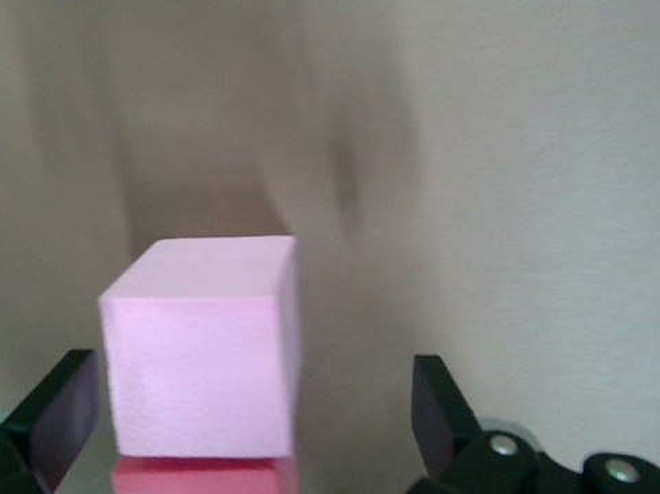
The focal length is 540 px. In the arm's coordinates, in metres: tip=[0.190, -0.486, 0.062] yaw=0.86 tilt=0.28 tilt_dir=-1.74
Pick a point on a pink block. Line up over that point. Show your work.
Pink block: at (200, 315)
Spot straight below the gripper: (256, 382)
Error right in the picture ~ -0.016 m
Error up in the picture ~ 0.023 m
Picture right, in the arm's axes = (cos(yaw), sin(yaw)) = (cos(0.86), sin(0.86)) = (0.652, 0.758)
Picture up, in the arm's axes = (-sin(yaw), cos(yaw)) = (-0.758, 0.652)
Move = error right * picture right + error up * picture up = -0.016 * (0.652, 0.758) + 0.023 * (-0.758, 0.652) = (-0.028, 0.003) m
New position = tip + move = (0.190, -0.486) + (-0.028, 0.003) = (0.162, -0.483) m
Distance to move = sqrt((-0.028)**2 + 0.003**2) = 0.028 m
Already lined up (within 0.02 m)? 0.028 >= 0.02, so no
